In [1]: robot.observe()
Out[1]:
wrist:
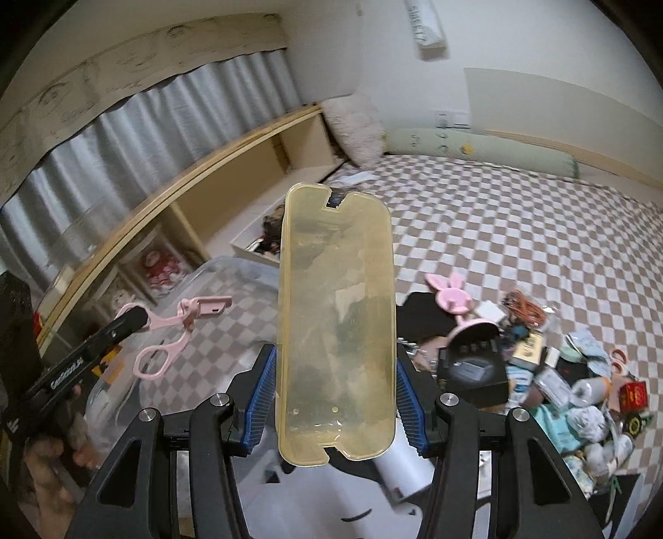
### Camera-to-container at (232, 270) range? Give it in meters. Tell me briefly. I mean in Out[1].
Approximately 0.409 meters.

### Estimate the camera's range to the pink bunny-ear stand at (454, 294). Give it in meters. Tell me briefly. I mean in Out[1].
0.450 meters or so.

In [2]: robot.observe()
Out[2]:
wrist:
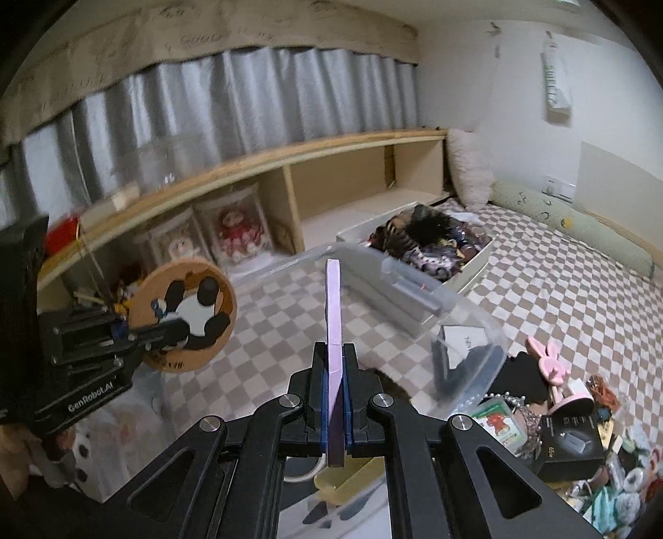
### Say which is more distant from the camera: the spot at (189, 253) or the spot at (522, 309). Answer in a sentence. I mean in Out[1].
The spot at (189, 253) sits farther back.

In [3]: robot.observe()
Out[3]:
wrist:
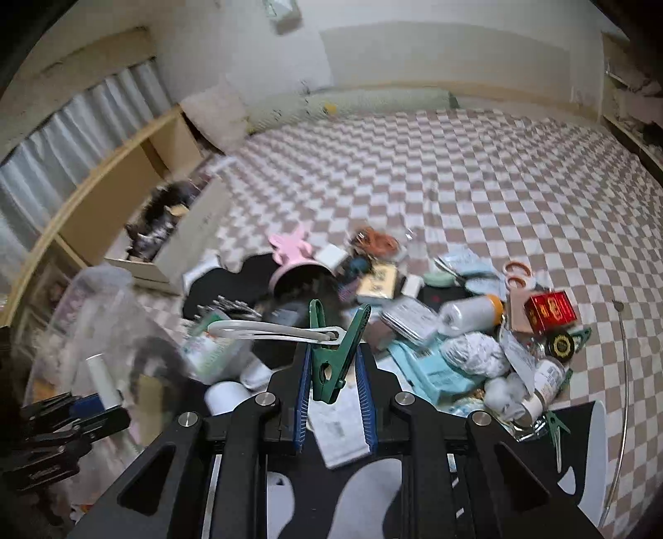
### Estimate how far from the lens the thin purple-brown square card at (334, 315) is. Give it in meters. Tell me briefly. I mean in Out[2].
Close to 0.110 meters.

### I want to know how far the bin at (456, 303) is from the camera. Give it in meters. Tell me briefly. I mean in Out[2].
Roughly 0.248 meters from the viewpoint.

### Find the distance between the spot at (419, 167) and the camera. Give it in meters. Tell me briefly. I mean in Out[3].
Roughly 0.571 meters.

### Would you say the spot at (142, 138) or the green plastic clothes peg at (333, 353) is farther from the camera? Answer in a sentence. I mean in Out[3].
The spot at (142, 138), it's more distant.

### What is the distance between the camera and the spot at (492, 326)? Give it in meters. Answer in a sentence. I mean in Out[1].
I'd say 0.325 meters.

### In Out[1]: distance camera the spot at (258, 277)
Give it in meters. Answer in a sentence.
The spot at (258, 277) sits about 0.381 meters away.

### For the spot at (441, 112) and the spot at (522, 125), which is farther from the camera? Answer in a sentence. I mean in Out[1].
The spot at (441, 112) is the more distant one.

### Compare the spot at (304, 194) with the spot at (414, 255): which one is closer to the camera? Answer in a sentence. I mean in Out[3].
I'd say the spot at (414, 255).

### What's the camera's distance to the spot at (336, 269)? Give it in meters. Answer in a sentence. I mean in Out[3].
I'd say 0.415 meters.

